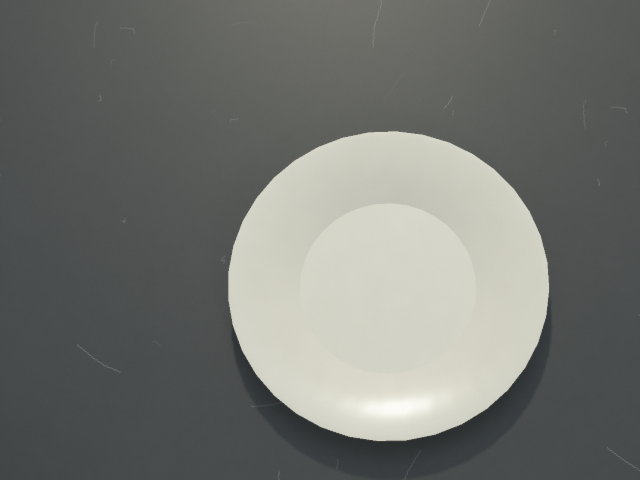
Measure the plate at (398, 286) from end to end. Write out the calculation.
True span ≈ 14.9 cm
Edges: (228, 286), (548, 286)
Span in pixels = 548 − 228 = 320 px
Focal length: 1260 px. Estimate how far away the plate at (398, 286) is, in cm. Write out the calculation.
Distance from the camera = focal length × true span / span in pixels = 1260 × 14.9 / 320 = 58.7 cm
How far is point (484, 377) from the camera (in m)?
0.573
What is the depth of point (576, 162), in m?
0.615
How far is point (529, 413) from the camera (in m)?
0.580
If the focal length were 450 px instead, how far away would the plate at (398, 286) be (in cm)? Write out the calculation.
Distance from the camera = focal length × true span / span in pixels = 450 × 14.9 / 320 = 21.0 cm
